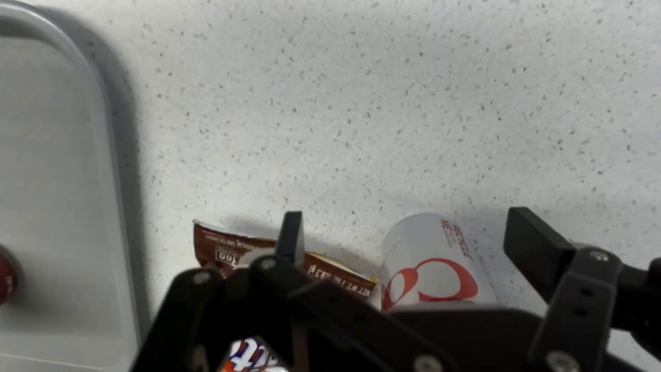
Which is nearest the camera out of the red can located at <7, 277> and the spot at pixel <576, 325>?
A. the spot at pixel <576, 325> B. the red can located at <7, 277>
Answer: A
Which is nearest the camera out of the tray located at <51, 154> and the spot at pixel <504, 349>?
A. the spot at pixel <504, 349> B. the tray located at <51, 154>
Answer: A
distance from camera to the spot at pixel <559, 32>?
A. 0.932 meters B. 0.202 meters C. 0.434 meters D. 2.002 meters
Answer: B
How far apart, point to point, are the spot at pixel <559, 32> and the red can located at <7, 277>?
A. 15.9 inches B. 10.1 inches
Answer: A
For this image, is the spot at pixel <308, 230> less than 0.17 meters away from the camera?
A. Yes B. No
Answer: B
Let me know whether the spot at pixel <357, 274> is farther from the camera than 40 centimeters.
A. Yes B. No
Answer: B
